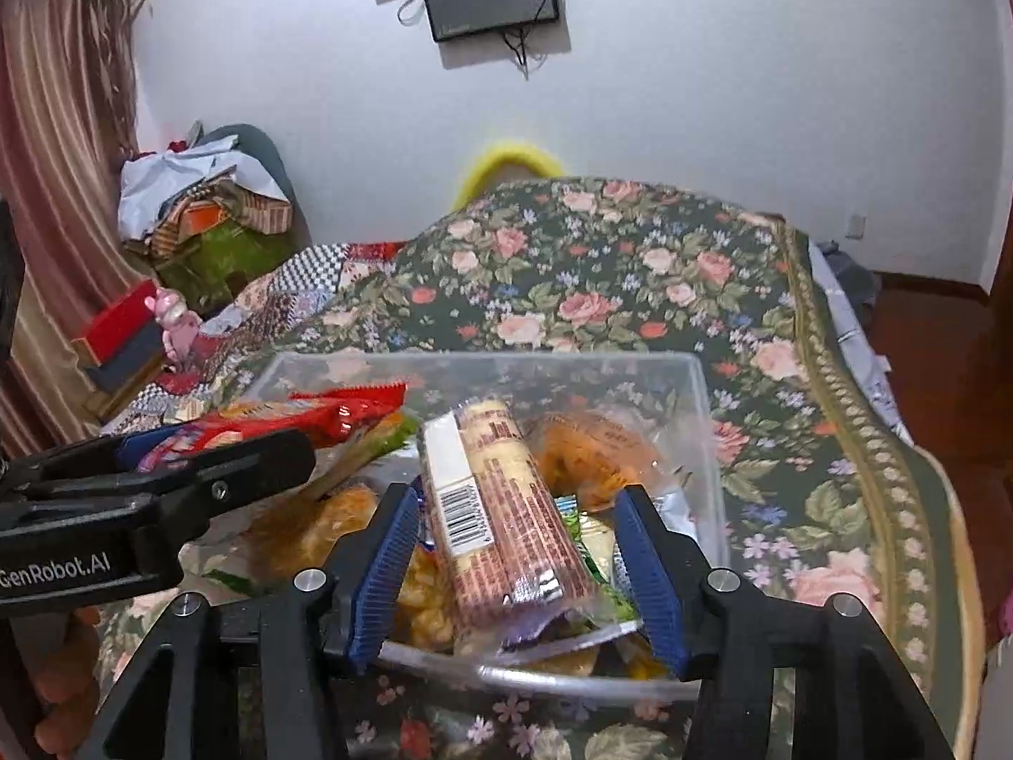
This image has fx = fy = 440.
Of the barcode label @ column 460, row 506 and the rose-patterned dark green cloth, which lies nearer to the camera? barcode label
